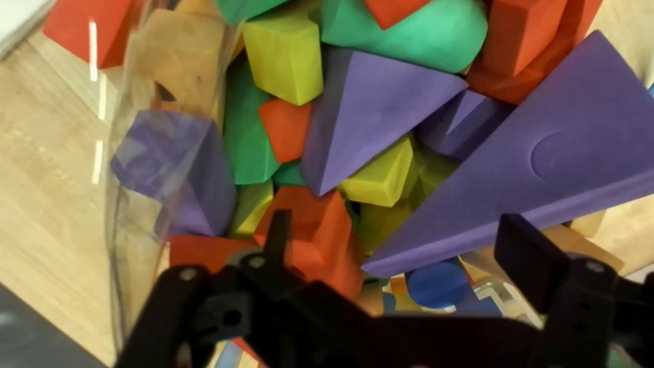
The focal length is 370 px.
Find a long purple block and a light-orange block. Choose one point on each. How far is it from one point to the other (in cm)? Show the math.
Long purple block: at (382, 95), depth ≈ 18.5 cm
Light-orange block: at (284, 116), depth ≈ 20.7 cm
Gap in the image plane ≈ 5.1 cm
Depth gap = 20.7 - 18.5 = 2.2 cm
Total distance = √(gap in the image plane² + depth gap²) = √(5.1² + 2.2²) = 5.6 cm
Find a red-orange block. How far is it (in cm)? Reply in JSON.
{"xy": [323, 252], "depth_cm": 19.1}
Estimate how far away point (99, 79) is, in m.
0.266
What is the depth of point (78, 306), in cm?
33.8
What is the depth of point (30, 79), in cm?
26.3
